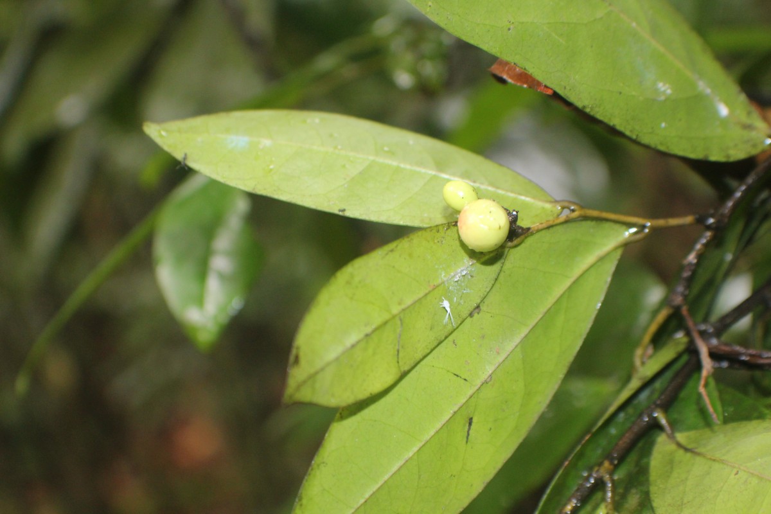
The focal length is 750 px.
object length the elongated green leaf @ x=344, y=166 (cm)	7.8
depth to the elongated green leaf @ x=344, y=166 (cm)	14.0
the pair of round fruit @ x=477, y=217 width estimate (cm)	0.8
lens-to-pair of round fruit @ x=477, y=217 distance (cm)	12.5
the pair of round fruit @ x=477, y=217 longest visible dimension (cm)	1.4
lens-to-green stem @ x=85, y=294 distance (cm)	20.1
